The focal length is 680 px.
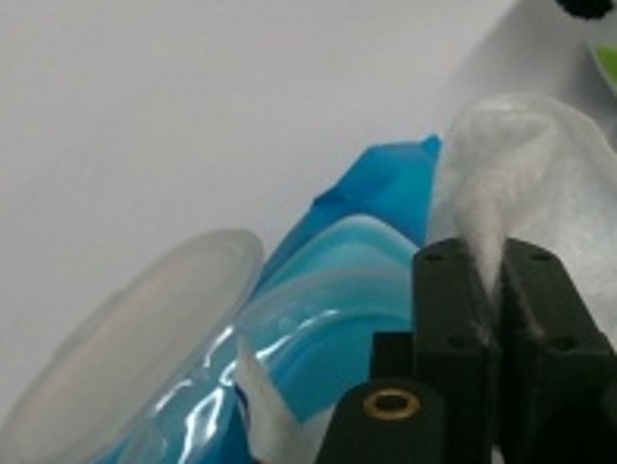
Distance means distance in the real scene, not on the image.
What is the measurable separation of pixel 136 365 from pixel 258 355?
10.5 centimetres

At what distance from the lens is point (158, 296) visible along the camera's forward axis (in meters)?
0.248

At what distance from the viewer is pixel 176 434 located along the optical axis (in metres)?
0.127

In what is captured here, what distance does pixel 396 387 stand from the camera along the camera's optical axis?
7.4cm

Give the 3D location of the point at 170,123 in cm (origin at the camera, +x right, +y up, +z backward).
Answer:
(-5.5, 4.5, -29.6)

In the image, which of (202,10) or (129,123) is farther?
(202,10)

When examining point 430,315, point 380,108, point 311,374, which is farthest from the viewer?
point 380,108

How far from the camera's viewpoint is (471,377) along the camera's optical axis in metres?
0.078

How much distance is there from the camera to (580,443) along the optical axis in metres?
0.074

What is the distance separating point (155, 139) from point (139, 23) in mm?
66

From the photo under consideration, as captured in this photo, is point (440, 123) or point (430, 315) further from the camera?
point (440, 123)

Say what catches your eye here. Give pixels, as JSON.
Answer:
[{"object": "wipe", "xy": [571, 208]}]

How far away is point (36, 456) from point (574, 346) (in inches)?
7.98

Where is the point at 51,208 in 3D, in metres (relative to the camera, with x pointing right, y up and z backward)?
(-0.096, 0.009, -0.280)

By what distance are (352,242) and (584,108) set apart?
6.72 inches

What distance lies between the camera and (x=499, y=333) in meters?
0.093

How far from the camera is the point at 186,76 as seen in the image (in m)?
0.308

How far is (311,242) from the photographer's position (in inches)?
6.96
